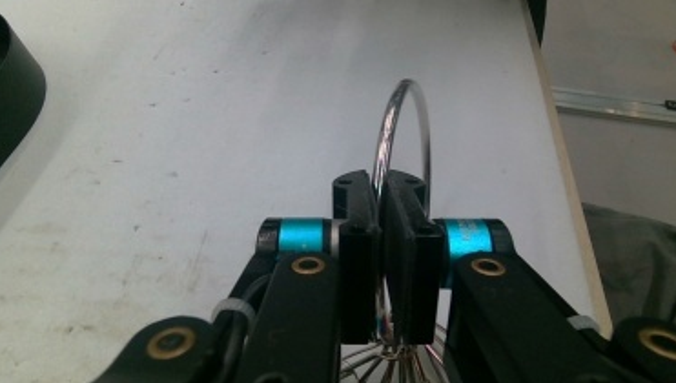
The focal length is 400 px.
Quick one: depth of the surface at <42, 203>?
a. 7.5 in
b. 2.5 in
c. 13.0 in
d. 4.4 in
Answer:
a.
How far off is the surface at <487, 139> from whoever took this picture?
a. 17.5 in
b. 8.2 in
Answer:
b.
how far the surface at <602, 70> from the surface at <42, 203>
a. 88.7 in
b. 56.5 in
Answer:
b.
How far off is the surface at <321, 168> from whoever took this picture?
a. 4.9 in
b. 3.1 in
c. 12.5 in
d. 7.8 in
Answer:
d.
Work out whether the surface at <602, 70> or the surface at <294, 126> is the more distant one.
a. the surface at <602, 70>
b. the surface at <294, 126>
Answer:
a.
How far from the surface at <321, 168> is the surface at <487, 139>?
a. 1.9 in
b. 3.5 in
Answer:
b.
